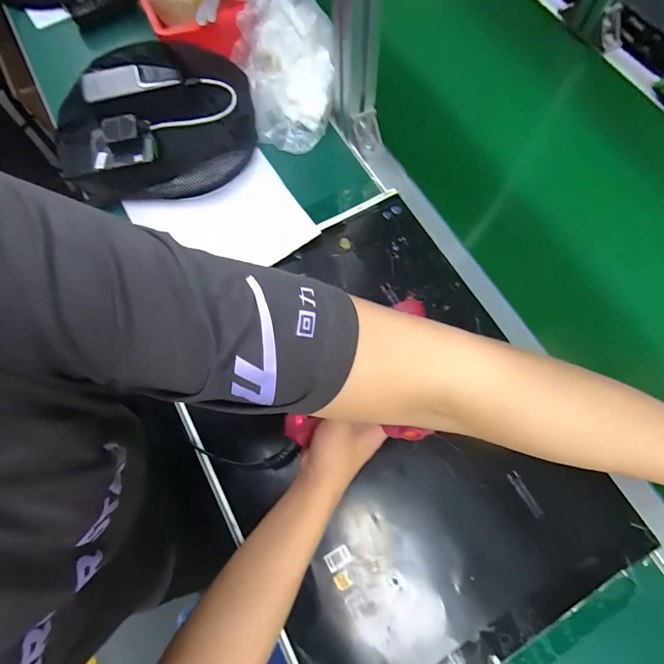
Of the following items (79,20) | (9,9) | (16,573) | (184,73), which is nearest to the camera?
(16,573)

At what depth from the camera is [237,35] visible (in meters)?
0.538

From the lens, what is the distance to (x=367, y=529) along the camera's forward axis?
347mm

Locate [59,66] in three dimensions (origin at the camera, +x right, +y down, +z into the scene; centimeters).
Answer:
(-50.0, -48.9, 73.7)

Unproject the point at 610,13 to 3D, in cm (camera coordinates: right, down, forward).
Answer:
(42.5, -47.9, 55.2)

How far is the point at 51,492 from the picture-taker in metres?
0.181

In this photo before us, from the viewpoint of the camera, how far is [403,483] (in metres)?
0.355

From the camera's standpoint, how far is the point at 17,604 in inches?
6.97

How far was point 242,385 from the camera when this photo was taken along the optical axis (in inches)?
7.11

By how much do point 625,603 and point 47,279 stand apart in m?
0.505

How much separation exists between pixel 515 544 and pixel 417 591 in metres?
0.108

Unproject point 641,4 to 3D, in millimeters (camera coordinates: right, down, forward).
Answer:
(512, -535, 598)

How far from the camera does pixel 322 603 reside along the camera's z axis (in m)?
0.324

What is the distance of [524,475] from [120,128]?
2.112 ft

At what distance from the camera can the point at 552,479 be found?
1.148ft

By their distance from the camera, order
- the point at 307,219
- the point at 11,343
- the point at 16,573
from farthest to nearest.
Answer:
the point at 307,219
the point at 16,573
the point at 11,343

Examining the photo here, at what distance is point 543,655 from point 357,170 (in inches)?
22.60

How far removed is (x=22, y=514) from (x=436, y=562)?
32.7 centimetres

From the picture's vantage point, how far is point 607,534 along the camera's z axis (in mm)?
329

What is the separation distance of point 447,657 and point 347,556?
4.86 inches

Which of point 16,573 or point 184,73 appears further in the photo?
point 184,73

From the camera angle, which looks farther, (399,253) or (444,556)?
(399,253)

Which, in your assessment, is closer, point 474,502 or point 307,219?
point 474,502
